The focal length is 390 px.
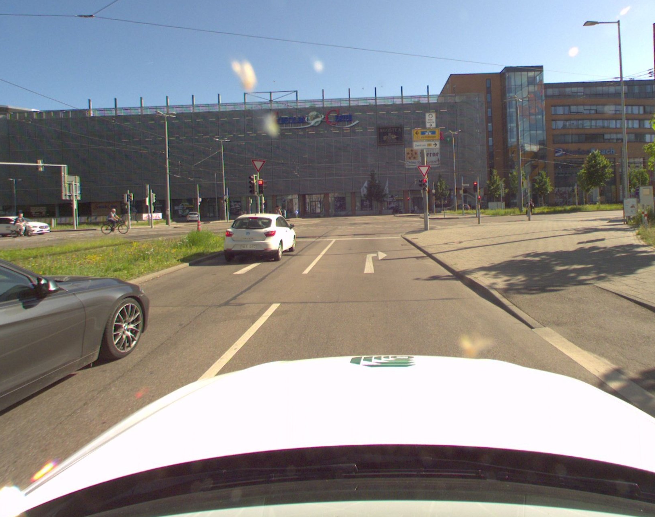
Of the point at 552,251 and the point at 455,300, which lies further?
the point at 552,251

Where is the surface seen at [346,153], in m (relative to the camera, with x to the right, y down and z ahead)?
(3.93, -20.98, 76.81)

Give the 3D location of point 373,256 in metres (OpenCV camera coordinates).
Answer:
(1.51, -0.07, 12.48)

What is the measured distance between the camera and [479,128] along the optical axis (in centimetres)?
7255

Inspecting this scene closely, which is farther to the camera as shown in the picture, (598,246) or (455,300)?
(598,246)

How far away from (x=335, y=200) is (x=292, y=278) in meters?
70.6

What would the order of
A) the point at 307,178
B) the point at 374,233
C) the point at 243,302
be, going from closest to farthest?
the point at 243,302 < the point at 374,233 < the point at 307,178

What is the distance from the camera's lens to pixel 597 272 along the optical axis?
7.28 metres

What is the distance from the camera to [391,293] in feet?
24.2

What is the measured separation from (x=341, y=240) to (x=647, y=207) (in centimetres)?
1435

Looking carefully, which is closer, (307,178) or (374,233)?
(374,233)

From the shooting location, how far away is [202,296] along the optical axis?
7637mm

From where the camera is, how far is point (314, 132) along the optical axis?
77.1 meters

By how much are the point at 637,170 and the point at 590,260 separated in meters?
82.2

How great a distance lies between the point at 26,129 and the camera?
8493cm

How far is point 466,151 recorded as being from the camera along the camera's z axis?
73485 millimetres

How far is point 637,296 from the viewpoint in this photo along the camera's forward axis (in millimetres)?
5586

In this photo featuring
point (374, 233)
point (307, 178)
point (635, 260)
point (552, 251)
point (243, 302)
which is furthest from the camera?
point (307, 178)

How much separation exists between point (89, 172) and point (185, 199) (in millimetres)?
20439

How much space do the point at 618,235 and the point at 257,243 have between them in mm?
12205

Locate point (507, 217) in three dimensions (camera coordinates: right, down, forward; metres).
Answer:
(17.75, -3.95, 36.42)

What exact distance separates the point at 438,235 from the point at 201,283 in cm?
1237

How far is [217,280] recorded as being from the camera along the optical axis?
9327 millimetres
